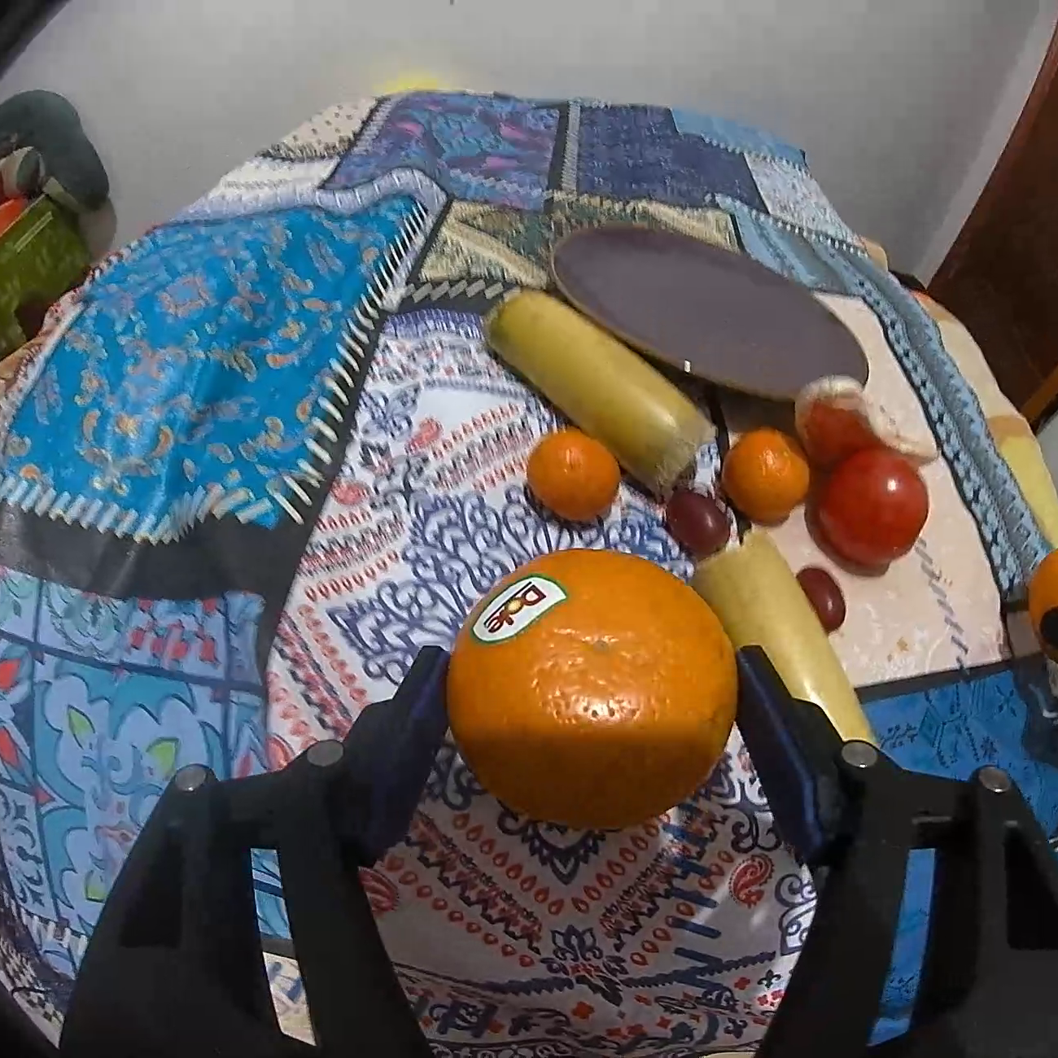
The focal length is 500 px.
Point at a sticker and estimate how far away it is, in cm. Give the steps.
Location: (532, 596)
Edge pixels: (475, 637), (553, 580)
Apparent size = sqrt((553 - 475)^2 + (637 - 580)^2) = 97 px
Physical size: about 2.0 cm
Distance from the camera = focal length * physical size / apparent size = 500 * 2.0 / 97 = 10.3 cm
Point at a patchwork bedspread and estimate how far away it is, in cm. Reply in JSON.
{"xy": [256, 449], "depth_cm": 16.7}
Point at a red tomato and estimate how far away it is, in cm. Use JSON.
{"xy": [876, 497], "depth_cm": 17.3}
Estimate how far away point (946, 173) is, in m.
1.245
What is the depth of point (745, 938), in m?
0.102
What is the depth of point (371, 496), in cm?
17.5
